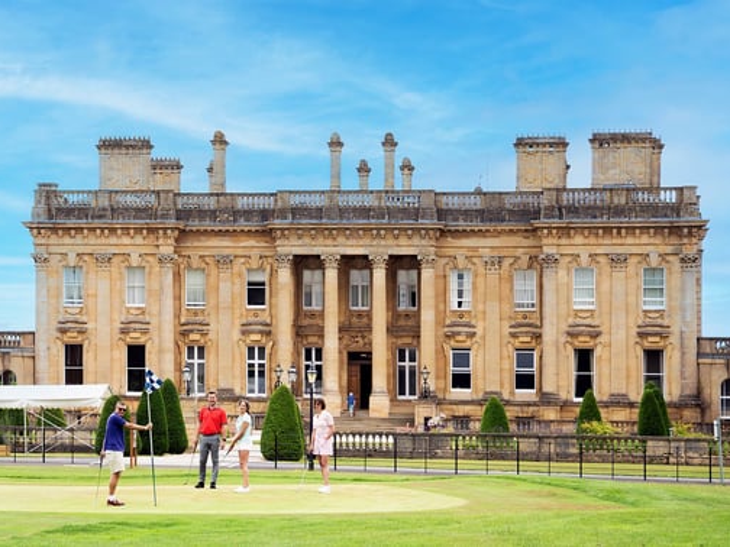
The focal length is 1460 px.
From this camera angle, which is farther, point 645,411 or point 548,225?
point 548,225

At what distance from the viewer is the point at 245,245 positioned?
7319 centimetres

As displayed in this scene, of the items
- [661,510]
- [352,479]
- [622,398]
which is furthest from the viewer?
[622,398]

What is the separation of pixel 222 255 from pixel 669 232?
2195 centimetres

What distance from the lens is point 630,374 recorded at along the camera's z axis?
70125 mm

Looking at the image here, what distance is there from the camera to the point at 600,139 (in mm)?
73000

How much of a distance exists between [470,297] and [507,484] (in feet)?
121

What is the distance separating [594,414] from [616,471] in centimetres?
1308

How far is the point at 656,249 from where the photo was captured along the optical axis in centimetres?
7000

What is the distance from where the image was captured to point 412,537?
2328cm

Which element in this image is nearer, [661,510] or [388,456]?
[661,510]

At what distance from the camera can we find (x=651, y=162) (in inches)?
2899

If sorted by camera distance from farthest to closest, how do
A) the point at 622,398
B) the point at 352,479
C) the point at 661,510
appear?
1. the point at 622,398
2. the point at 352,479
3. the point at 661,510

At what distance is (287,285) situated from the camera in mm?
72000

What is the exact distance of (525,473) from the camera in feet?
144

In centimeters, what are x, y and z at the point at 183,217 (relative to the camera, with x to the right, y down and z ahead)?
(-908, -279, 7319)

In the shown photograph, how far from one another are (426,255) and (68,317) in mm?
18087

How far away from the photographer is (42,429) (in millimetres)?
51344

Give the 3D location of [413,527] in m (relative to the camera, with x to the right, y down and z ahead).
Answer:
(0.82, 4.32, 24.89)

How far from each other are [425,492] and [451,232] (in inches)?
1590

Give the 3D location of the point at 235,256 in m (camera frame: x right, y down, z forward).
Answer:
(-6.48, -0.83, 73.25)

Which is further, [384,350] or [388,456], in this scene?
[384,350]

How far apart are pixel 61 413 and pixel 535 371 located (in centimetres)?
2341
